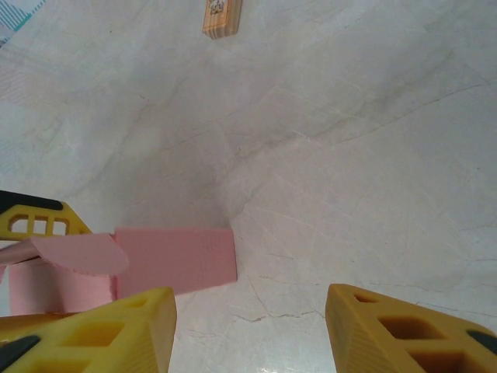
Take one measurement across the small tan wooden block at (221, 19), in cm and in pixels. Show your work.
Real size ≈ 3.1 cm
Edge pixels: (204, 19), (239, 19)
Size in pixels = 239 - 204 = 35 px
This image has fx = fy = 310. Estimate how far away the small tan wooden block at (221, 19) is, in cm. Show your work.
Depth = focal length * real size / size in pixels = 310 * 3.1 / 35 = 27.5 cm
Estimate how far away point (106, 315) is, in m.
0.072
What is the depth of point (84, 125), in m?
0.406
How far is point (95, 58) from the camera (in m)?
0.404
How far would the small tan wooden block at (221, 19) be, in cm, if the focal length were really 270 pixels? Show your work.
Depth = focal length * real size / size in pixels = 270 * 3.1 / 35 = 23.9 cm
